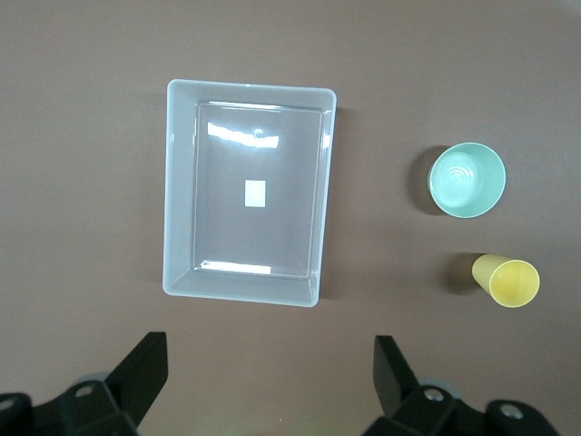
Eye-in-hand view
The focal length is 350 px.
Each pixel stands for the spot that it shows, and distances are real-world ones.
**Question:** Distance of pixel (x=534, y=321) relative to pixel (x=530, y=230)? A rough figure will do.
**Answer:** Approximately 17cm

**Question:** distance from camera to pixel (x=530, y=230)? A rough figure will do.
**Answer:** Approximately 61cm

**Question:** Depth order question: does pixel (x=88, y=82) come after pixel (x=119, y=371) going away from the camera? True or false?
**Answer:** True

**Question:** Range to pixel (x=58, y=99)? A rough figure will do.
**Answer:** Approximately 60cm

